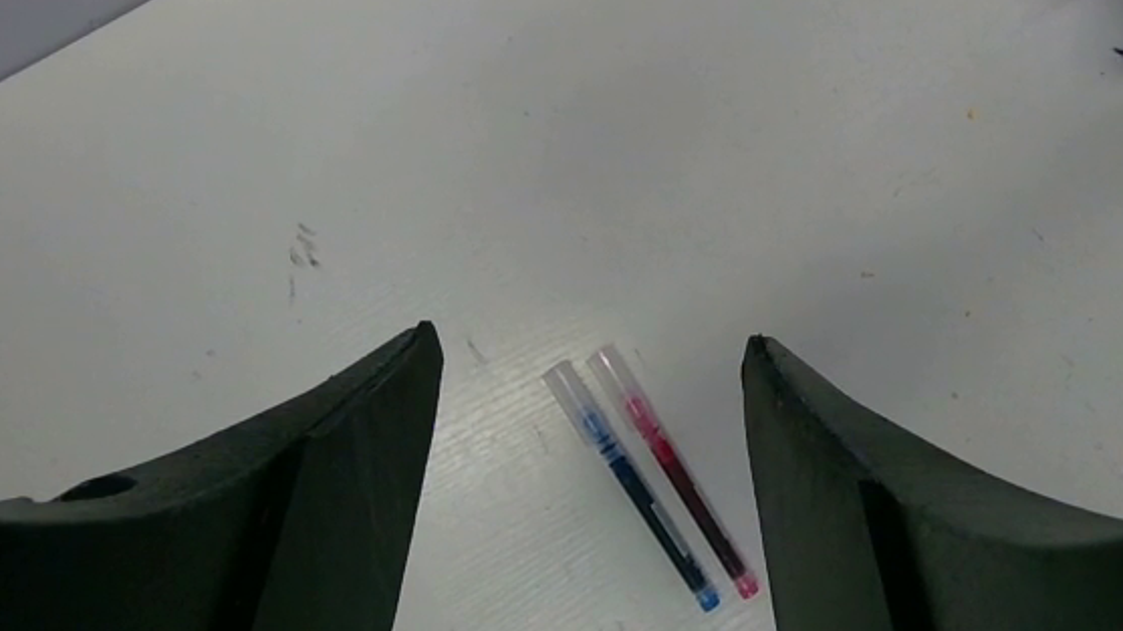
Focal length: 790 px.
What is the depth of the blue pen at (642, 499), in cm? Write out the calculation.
True span ≈ 14.3 cm
Edge pixels: (554, 367), (714, 607)
Span in the image = √((714 - 554)² + (607 - 367)²) = 288 px
Distance = focal length · true span / span in the image = 790 · 14.3 / 288 = 39.2 cm
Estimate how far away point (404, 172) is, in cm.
42.7
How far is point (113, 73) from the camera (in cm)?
43.8
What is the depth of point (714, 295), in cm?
41.5
